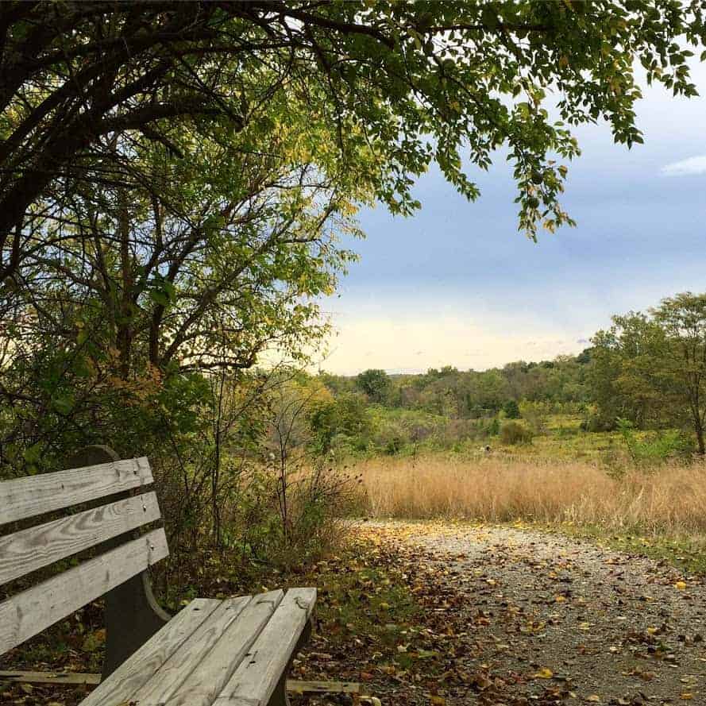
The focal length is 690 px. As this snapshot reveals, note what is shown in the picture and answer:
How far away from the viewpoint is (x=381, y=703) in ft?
11.4

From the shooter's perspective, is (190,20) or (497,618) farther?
(497,618)

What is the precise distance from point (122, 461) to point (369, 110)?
12.2 feet

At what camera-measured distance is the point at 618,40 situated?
13.5 feet

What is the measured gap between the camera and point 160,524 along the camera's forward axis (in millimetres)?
4566

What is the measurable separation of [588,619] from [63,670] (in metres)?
3.58

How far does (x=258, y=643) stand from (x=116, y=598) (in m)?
0.72

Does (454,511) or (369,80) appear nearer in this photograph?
(369,80)

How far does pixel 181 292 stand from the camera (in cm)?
691

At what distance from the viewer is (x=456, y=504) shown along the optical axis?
10812mm

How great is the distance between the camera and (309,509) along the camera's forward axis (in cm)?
672

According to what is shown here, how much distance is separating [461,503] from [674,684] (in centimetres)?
701

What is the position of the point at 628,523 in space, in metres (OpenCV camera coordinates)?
(3.60, 2.23, 9.02)

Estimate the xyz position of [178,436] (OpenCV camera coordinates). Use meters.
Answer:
(-1.27, 0.61, 5.03)

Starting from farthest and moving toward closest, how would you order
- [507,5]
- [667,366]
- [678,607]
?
[667,366], [678,607], [507,5]

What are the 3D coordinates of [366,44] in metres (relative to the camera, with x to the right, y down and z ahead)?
(0.08, -1.92, 4.32)

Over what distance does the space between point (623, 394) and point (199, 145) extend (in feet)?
81.6

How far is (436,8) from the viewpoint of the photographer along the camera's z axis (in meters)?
3.73

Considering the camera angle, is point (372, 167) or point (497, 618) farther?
point (372, 167)

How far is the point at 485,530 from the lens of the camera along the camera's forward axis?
9.24 meters

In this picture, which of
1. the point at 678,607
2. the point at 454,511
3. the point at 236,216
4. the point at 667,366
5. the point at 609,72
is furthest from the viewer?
the point at 667,366

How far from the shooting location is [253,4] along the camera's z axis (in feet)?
13.4

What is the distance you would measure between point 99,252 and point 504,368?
47.5m
